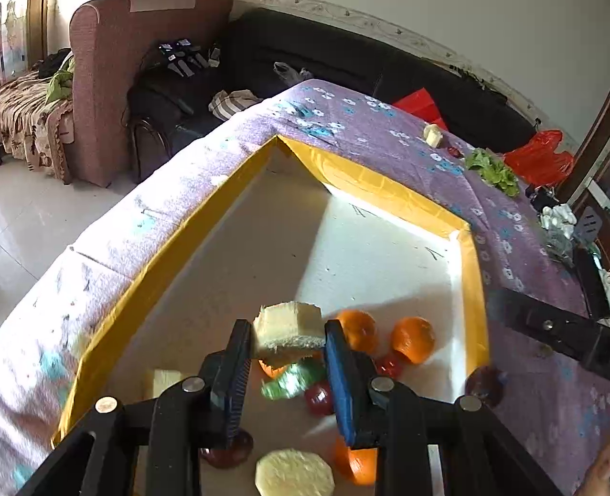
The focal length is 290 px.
Work out how far point column 473, row 321 is from the camera's viewpoint. Answer: about 20.5 cm
Which is further off, point column 278, row 439 or point column 423, row 128? Answer: point column 423, row 128
Of point column 83, row 119 and point column 326, row 307, which one is farther from the camera? Answer: point column 83, row 119
